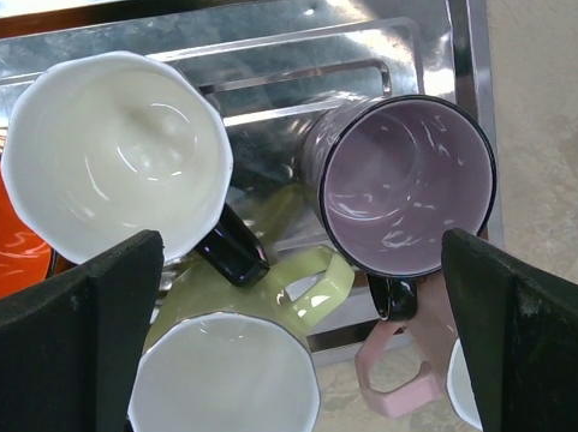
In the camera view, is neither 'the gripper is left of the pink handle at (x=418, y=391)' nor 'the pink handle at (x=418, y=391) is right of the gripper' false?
Yes

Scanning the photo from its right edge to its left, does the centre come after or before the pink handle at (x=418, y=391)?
After

